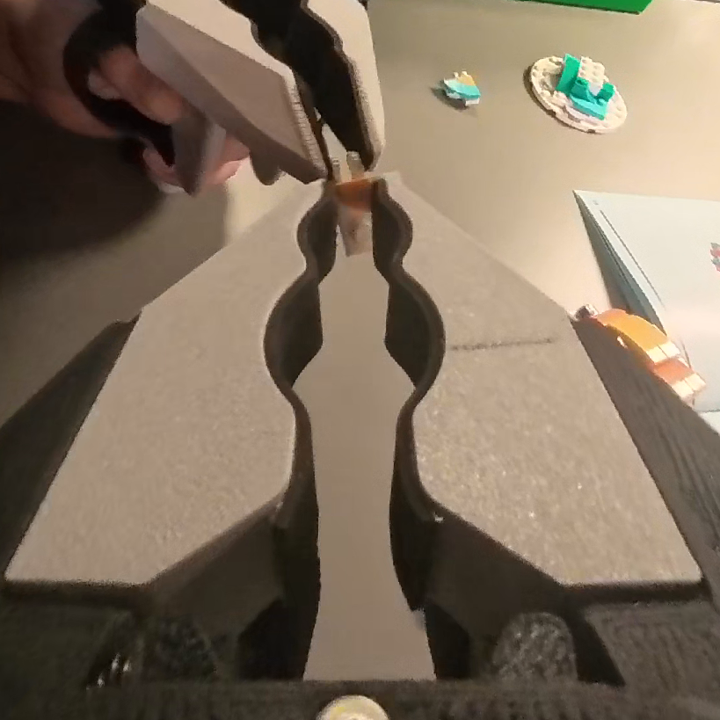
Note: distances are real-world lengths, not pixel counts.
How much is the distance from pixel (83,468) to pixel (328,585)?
Approx. 16.4 centimeters
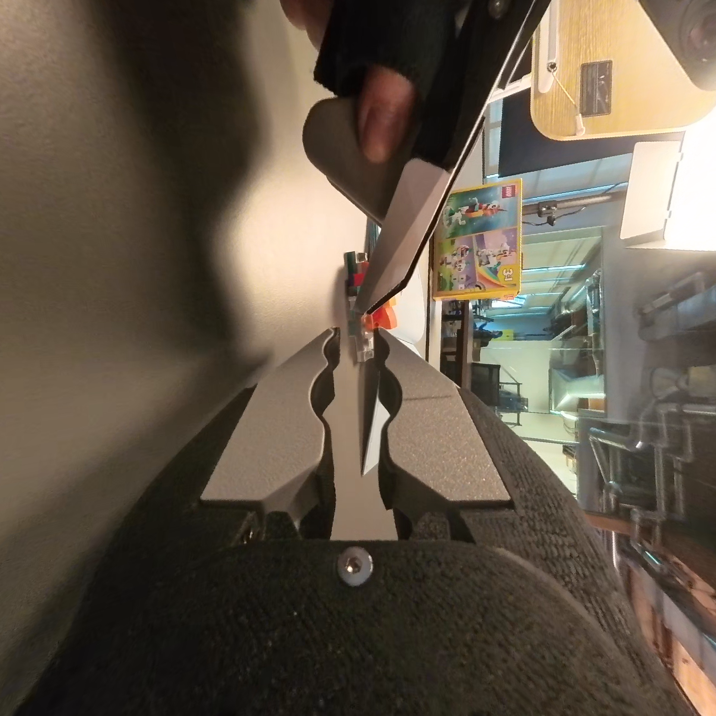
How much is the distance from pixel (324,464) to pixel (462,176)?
Approx. 431.1 centimeters
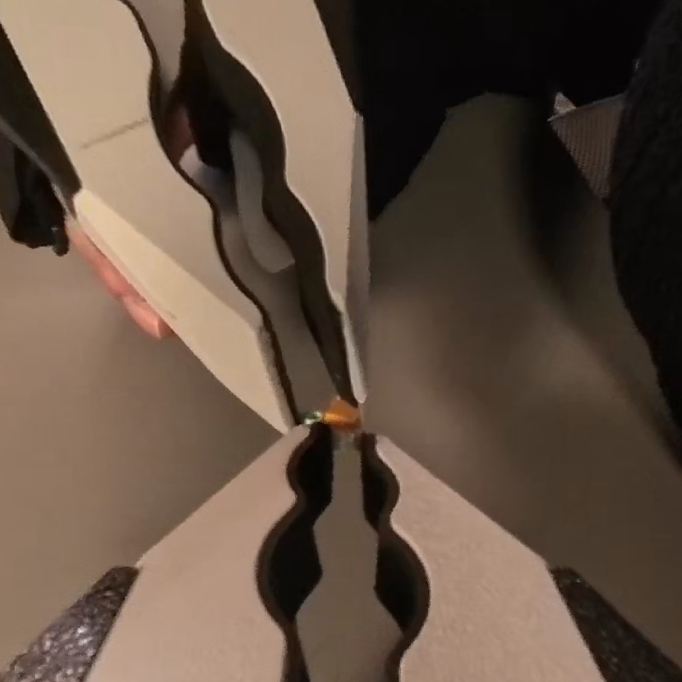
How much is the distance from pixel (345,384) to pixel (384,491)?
Approx. 4.5 centimeters
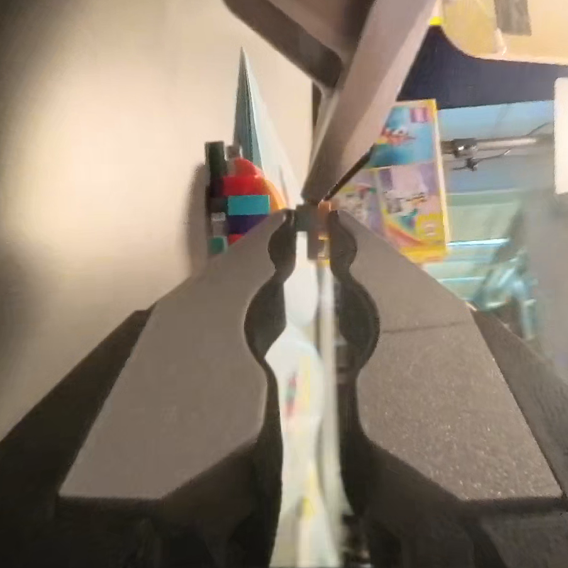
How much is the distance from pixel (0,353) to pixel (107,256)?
Approx. 4.2 centimeters
